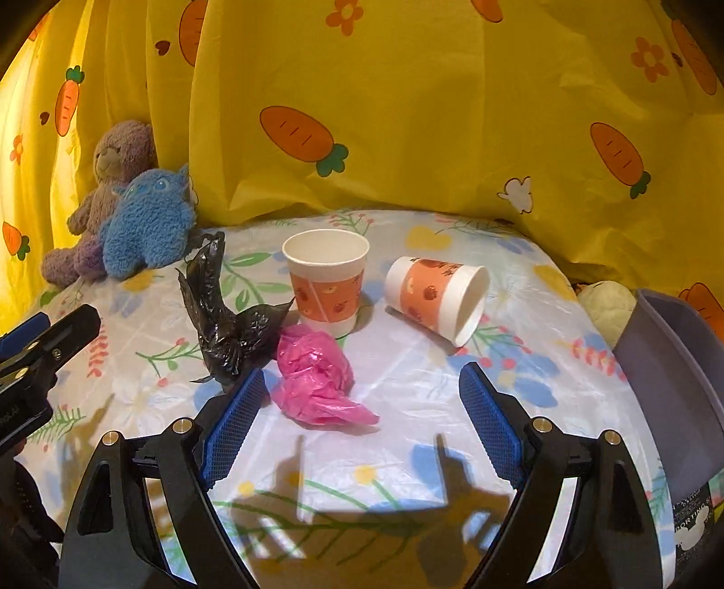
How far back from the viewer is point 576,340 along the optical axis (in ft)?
0.734

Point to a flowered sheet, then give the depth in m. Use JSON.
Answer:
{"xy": [407, 363], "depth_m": 0.224}

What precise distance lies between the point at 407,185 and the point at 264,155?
0.778 ft

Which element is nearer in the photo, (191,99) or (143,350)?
(143,350)

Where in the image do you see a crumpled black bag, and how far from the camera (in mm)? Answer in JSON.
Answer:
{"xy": [226, 326], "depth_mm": 189}

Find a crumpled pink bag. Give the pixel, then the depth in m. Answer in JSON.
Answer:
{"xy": [317, 376], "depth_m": 0.164}

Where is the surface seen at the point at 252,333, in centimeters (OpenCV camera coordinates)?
(-8.8, 3.0, 21.6)

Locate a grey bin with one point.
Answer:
(670, 363)

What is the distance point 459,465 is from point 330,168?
0.441m

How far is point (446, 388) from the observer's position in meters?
0.201

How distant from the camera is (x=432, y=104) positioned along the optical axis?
278 millimetres

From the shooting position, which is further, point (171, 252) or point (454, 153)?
point (171, 252)

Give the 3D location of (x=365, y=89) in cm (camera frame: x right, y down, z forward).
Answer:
(0.8, -29.0, 31.2)

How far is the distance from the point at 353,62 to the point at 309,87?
8.3 centimetres

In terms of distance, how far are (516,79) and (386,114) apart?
0.187 m

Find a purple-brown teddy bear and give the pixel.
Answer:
(113, 181)

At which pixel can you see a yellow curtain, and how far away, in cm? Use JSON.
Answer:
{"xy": [430, 113], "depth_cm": 28.9}

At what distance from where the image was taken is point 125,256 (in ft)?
1.071

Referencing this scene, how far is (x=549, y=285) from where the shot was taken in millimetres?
282

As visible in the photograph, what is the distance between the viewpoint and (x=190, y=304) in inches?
7.51

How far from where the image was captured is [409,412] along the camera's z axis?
18.7 centimetres

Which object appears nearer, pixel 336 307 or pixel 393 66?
pixel 336 307

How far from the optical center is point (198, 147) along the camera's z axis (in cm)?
32.0
